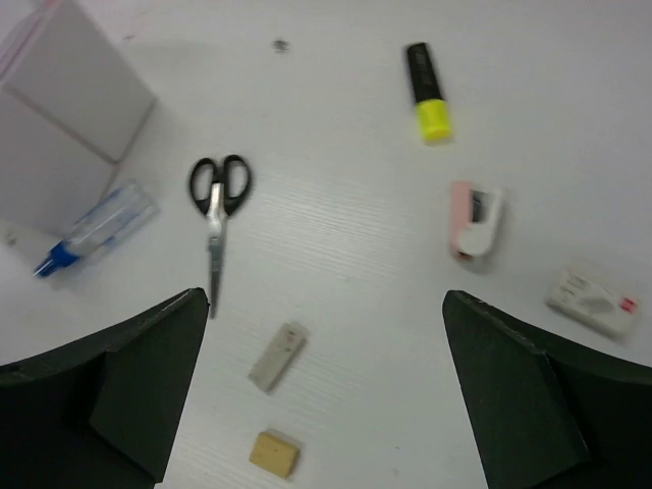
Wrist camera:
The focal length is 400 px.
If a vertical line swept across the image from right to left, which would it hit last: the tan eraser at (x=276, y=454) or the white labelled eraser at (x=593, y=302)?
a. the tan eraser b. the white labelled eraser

a

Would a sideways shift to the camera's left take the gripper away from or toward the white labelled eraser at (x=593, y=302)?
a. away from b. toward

a

